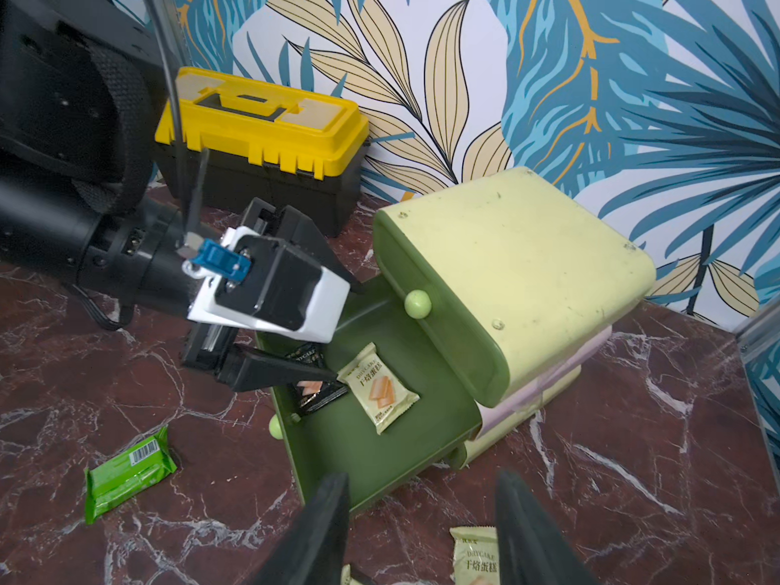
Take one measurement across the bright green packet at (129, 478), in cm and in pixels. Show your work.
True span ≈ 4.4 cm
Endpoints: (115, 456), (138, 492)
Apparent span = √((138 - 115)² + (492 - 456)²) = 43 px
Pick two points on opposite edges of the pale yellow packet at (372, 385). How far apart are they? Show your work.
True span ≈ 7.8 cm
Endpoints: (352, 361), (398, 415)
Apparent span = √((398 - 352)² + (415 - 361)²) = 71 px
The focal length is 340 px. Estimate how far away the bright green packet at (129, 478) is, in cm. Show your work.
Depth = focal length · true span / apparent span = 340 · 4.4 / 43 = 34.8 cm
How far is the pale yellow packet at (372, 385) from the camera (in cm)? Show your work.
Depth = focal length · true span / apparent span = 340 · 7.8 / 71 = 37.4 cm
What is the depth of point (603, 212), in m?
0.590
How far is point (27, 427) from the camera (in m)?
0.371
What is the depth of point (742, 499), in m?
0.412
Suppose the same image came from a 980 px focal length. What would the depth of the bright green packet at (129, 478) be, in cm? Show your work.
Depth = focal length · true span / apparent span = 980 · 4.4 / 43 = 100.3 cm
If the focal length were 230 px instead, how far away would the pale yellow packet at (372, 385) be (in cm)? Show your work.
Depth = focal length · true span / apparent span = 230 · 7.8 / 71 = 25.3 cm
